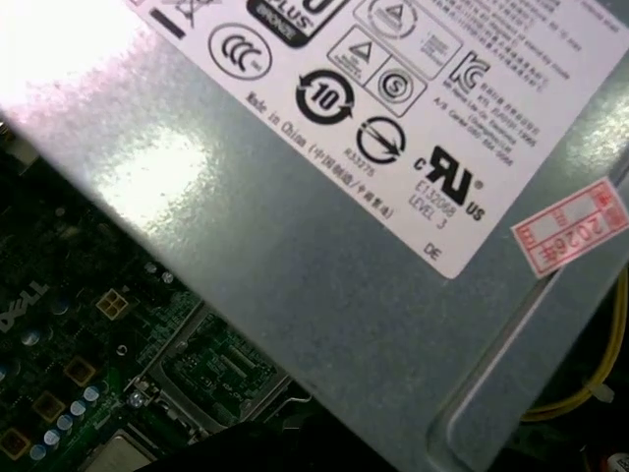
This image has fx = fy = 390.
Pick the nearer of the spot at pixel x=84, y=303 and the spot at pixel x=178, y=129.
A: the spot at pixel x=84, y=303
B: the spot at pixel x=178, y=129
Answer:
B
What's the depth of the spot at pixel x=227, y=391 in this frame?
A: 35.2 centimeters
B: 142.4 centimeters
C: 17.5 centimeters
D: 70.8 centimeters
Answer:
C
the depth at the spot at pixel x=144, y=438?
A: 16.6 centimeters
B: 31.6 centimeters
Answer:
A
